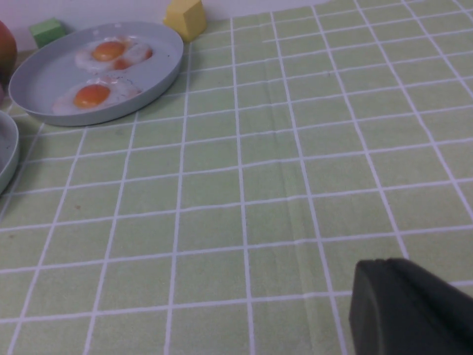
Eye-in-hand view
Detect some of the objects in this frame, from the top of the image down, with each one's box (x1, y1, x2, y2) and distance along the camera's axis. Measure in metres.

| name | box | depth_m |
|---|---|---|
| green block | [29, 18, 66, 48] | 0.518 |
| gray plate | [9, 22, 184, 126] | 0.505 |
| fried egg | [74, 36, 153, 75] | 0.508 |
| fried egg | [52, 76, 141, 115] | 0.452 |

